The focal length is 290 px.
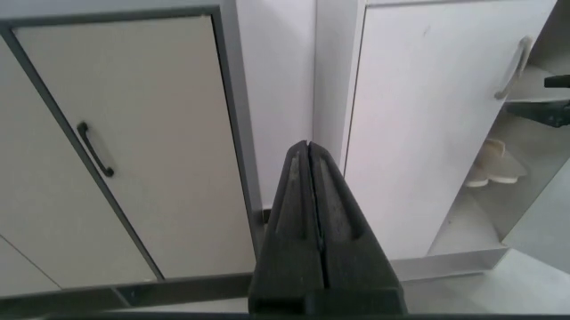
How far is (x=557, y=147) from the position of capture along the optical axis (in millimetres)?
596

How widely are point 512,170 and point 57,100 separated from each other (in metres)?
0.873

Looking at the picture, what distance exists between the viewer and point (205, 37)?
0.346 meters

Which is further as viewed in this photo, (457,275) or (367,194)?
(457,275)

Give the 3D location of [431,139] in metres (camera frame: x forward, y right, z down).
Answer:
(0.486, 0.246, -0.043)

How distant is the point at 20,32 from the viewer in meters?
0.321

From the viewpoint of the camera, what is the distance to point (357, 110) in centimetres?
43.8

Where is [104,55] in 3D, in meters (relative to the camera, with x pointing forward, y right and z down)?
(0.343, -0.214, -0.130)

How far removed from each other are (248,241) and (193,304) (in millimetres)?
318

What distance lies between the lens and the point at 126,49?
342 mm

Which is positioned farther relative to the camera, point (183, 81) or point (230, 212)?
point (230, 212)

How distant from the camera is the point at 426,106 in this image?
1.457 feet

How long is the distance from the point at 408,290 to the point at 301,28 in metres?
0.736

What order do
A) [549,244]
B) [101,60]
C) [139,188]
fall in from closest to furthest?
[101,60] → [139,188] → [549,244]

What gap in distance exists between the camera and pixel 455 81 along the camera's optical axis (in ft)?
1.393

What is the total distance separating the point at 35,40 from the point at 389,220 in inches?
25.25

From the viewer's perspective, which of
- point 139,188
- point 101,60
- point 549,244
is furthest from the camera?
point 549,244

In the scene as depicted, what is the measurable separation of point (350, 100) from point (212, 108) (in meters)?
0.198

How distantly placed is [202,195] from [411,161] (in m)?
0.374

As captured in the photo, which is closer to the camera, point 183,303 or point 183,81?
point 183,81

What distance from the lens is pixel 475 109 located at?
1.508 ft

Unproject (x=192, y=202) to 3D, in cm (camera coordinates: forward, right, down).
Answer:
(52.6, -16.5, 6.8)

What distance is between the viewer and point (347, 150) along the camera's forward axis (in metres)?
0.487
